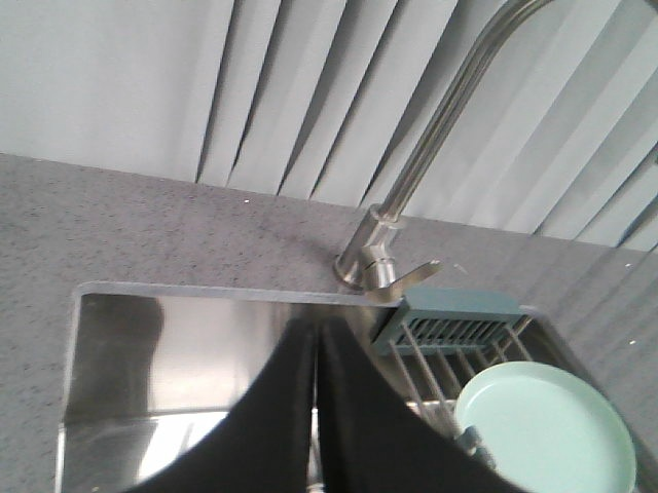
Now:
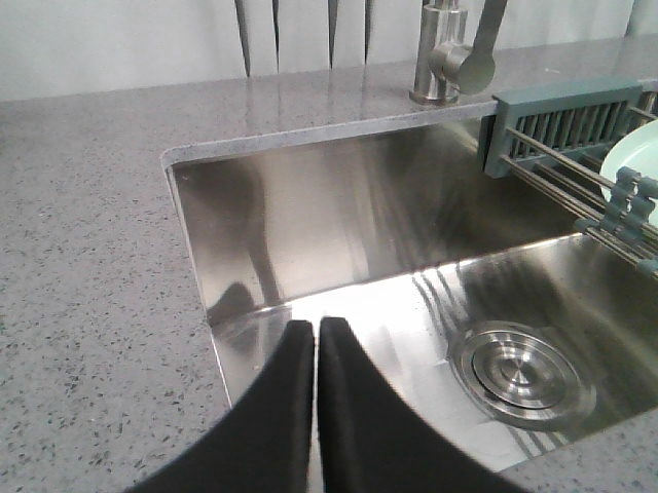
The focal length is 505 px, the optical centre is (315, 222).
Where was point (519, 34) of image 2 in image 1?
[449, 210]
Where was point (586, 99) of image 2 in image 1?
[474, 315]
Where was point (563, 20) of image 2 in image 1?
[488, 209]
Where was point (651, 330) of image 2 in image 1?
out of view
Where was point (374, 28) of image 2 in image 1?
[327, 175]
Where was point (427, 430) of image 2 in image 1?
on the gripper
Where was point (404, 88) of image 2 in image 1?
[331, 251]
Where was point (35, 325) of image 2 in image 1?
out of view
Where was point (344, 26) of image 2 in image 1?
[301, 167]
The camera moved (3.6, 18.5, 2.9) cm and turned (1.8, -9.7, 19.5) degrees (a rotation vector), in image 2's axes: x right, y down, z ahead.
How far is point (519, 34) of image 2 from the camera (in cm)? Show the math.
In image 1: (449, 210)
Lens distortion: small
Corrected for the turn = (449, 210) rotated by (-1.8, 9.7, -19.5) degrees = (534, 164)
Disparity in y = 164 − 34 = 130 px
Pixels from centre = 164 − 222 = -58 px
Depth = (focal length × move down − pixels from centre × move ahead) ÷ disparity = (505 × 18.5 − (-58) × 2.9) ÷ 130 = (9342.5 − (-168.2)) ÷ 130 = 9510.7 ÷ 130 = 73.2 cm
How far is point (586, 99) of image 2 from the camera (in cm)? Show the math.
In image 1: (474, 315)
Lens distortion: small
Corrected for the turn = (474, 315) rotated by (-1.8, 9.7, -19.5) degrees = (601, 260)
Disparity in y = 260 − 99 = 161 px
Pixels from centre = 260 − 222 = 38 px
Depth = (focal length × move down − pixels from centre × move ahead) ÷ disparity = (505 × 18.5 − 38 × 2.9) ÷ 161 = (9342.5 − 110.2) ÷ 161 = 9232.3 ÷ 161 = 57.3 cm
